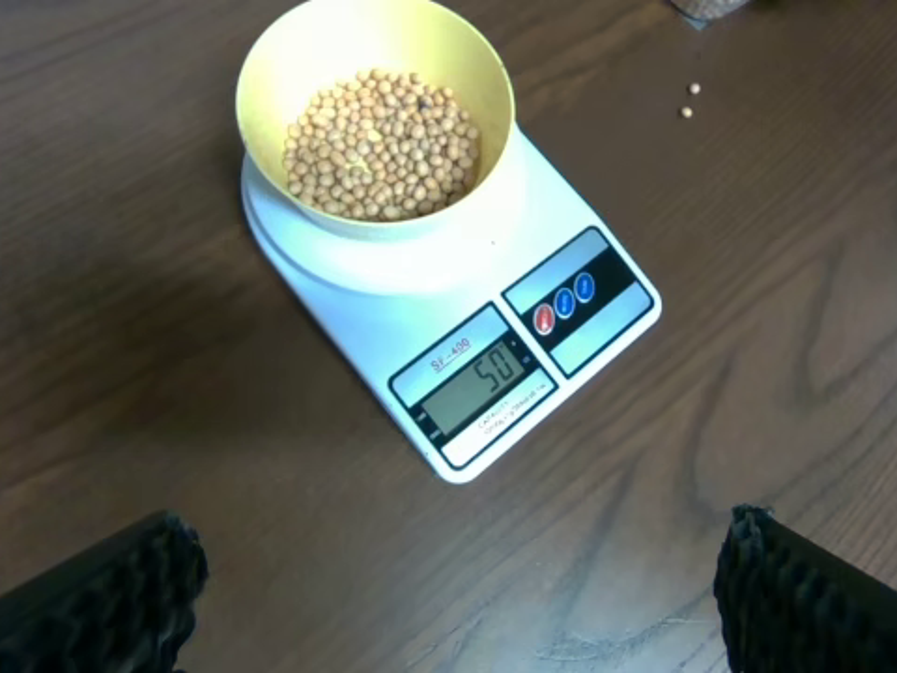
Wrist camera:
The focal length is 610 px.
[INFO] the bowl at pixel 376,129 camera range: 29 centimetres
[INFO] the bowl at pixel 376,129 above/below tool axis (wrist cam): up 3 centimetres
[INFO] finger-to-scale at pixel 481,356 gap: 20 centimetres
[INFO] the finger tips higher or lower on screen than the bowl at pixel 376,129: lower
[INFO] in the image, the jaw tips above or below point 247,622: above
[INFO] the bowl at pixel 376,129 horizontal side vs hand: left
